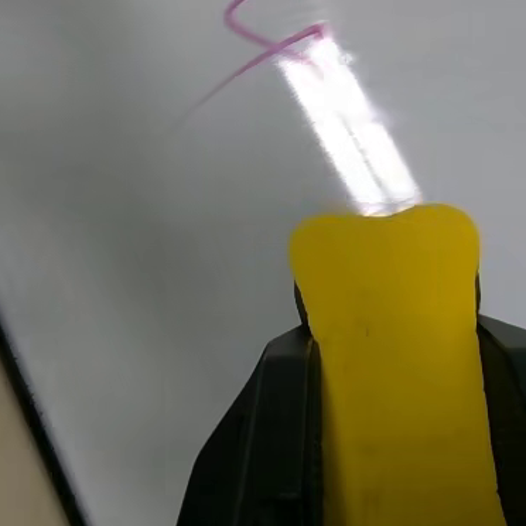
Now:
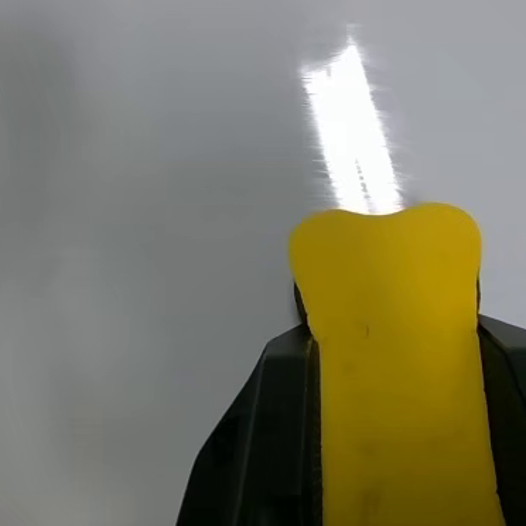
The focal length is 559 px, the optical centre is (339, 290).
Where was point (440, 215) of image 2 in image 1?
moved
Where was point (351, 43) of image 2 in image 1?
out of view
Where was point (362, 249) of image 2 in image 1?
moved
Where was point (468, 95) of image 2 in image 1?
out of view
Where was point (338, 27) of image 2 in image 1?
out of view
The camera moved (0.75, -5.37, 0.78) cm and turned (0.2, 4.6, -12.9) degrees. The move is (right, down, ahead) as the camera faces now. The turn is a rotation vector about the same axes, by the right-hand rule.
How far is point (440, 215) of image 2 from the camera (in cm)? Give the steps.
In image 1: it moved, so can't triangulate
Depth ≈ 9.6 cm
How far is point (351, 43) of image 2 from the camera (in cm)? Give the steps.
In image 1: out of view, so can't triangulate
Depth ≈ 13.7 cm
